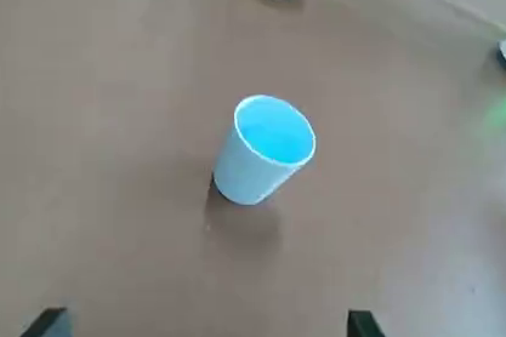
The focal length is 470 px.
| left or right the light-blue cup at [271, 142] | right |
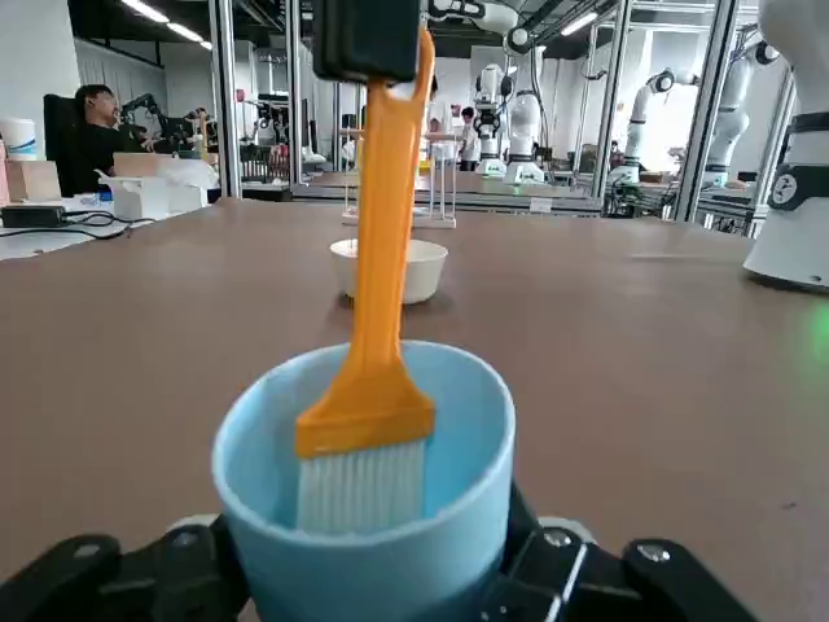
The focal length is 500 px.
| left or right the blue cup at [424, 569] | right |
